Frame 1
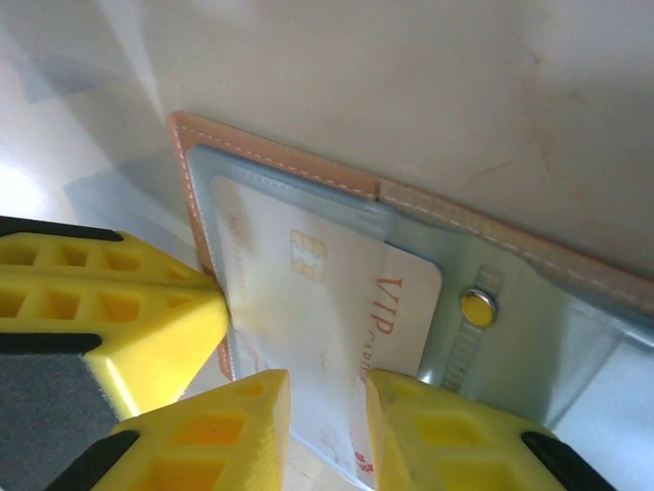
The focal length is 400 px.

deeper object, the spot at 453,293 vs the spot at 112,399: the spot at 112,399
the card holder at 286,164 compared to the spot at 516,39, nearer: the spot at 516,39
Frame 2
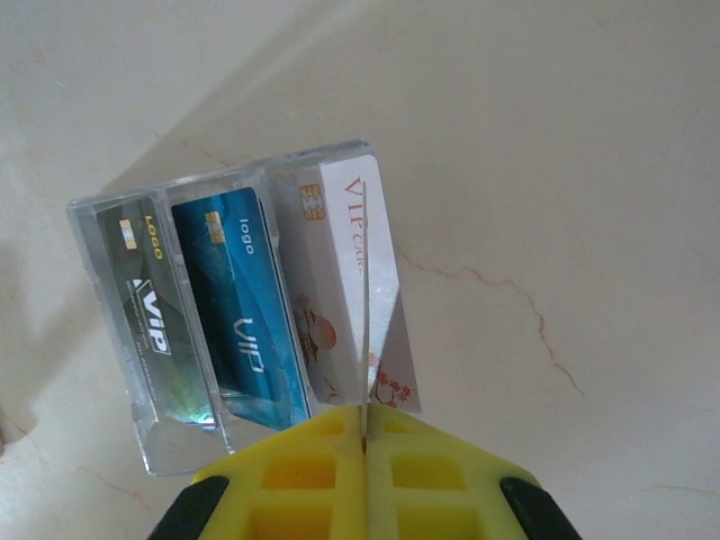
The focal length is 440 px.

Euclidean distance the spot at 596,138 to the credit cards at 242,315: 6.7 inches
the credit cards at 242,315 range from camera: 6.1 inches
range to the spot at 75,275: 7.4 inches
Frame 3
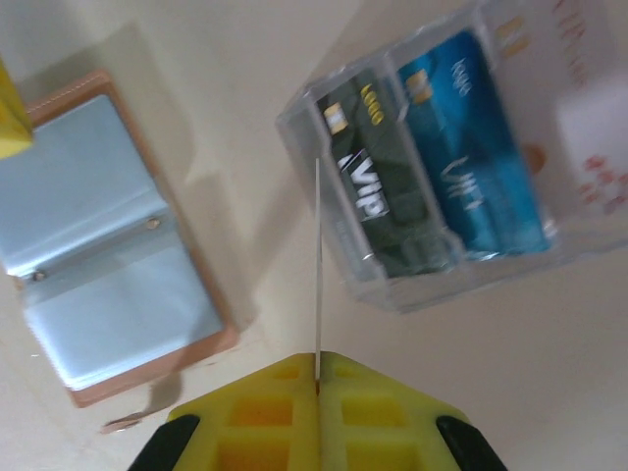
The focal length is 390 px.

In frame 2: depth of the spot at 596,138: 7.7 inches
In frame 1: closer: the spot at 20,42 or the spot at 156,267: the spot at 156,267
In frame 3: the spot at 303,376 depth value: 3.1 inches
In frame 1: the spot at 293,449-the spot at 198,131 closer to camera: the spot at 198,131
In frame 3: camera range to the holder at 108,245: 7.9 inches
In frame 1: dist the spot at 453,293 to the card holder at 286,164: 1.6 inches
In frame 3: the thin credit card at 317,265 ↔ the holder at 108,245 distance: 4.3 inches
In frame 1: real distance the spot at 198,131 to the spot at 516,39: 2.8 inches
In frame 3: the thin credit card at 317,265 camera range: 8.1 inches
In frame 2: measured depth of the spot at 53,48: 6.8 inches
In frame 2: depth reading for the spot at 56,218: 7.3 inches
